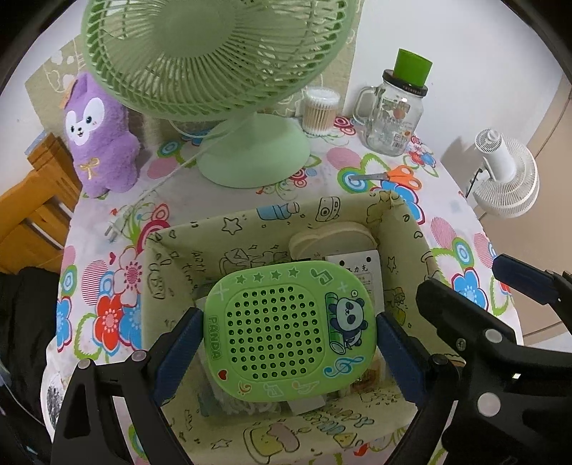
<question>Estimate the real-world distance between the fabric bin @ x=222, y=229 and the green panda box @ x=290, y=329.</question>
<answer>about 77 millimetres</answer>
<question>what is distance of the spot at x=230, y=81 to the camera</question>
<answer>about 121 millimetres</answer>
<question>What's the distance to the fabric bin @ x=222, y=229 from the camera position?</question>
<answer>about 139 millimetres</answer>
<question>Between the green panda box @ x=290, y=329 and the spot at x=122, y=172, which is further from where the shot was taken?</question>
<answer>the spot at x=122, y=172</answer>
